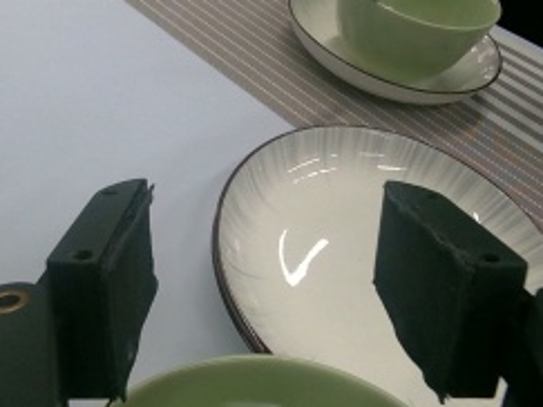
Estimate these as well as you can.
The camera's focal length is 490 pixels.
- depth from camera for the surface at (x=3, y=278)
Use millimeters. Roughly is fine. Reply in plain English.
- 221 mm from the camera.
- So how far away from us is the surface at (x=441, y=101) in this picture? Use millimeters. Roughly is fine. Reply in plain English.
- 367 mm from the camera.
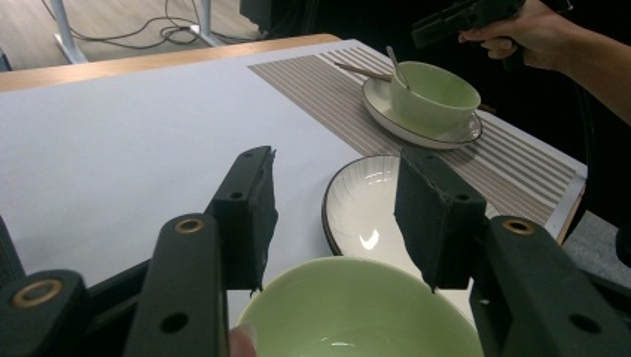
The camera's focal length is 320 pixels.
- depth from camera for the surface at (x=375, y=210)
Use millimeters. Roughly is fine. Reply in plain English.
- 316 mm from the camera.
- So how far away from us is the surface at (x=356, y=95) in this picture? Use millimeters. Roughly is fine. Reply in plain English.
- 512 mm from the camera.
